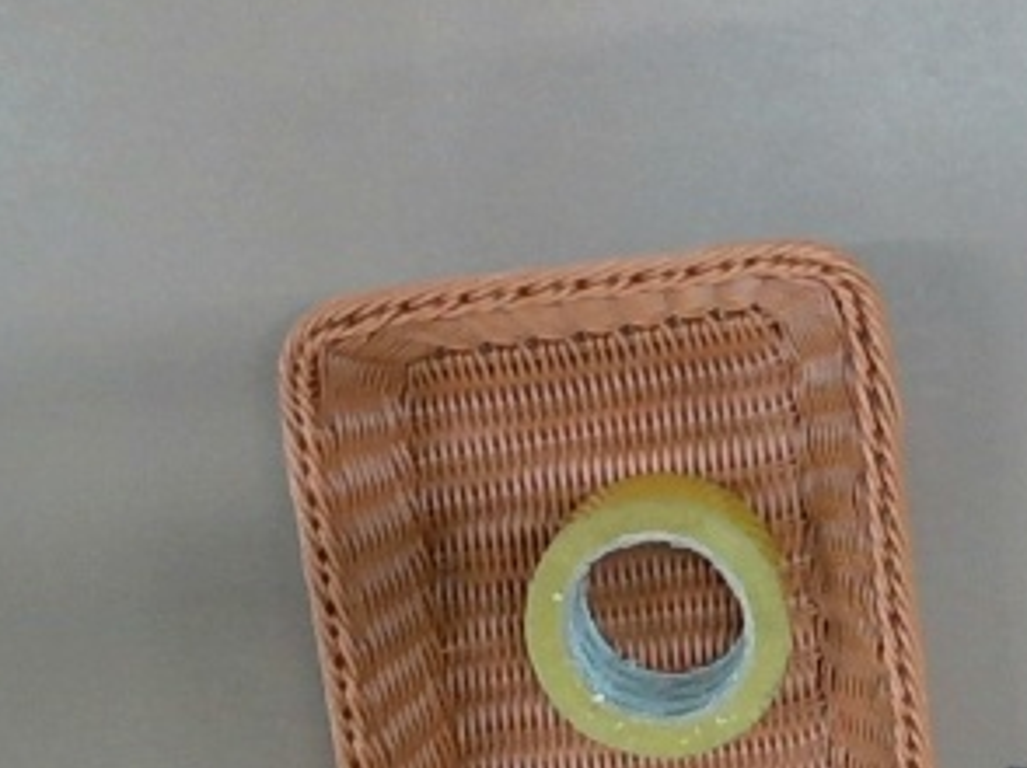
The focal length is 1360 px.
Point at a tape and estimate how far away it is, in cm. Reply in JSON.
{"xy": [668, 717], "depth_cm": 56.7}
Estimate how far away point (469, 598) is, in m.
0.60
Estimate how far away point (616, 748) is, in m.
0.57
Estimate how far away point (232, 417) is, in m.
0.60
